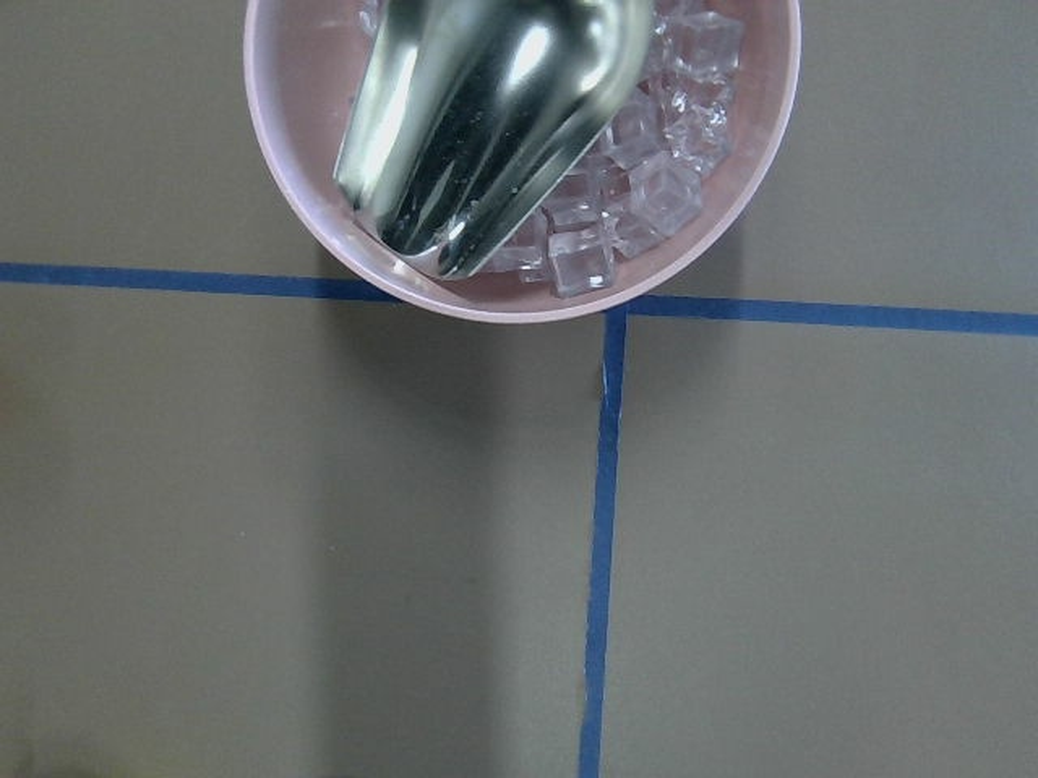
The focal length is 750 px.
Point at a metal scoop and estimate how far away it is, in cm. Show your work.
Location: (484, 96)
Opposite edges: (361, 84), (584, 151)
Size in the image = sqrt((584 - 361)^2 + (151 - 84)^2) = 233 px
Real size ≈ 8.9 cm
Depth = focal length * real size / size in the image = 750 * 8.9 / 233 = 28.6 cm
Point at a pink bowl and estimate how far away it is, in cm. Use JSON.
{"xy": [304, 44], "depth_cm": 30.3}
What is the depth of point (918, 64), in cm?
35.3
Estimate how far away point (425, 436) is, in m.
0.370
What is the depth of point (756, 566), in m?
0.359
